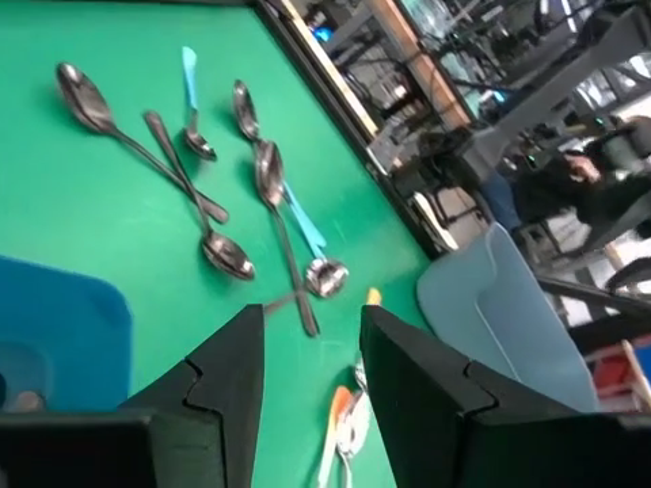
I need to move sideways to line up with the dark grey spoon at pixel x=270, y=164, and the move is 1.4 centimetres to the left.
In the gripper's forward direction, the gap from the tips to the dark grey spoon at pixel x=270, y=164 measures 35.0 centimetres.
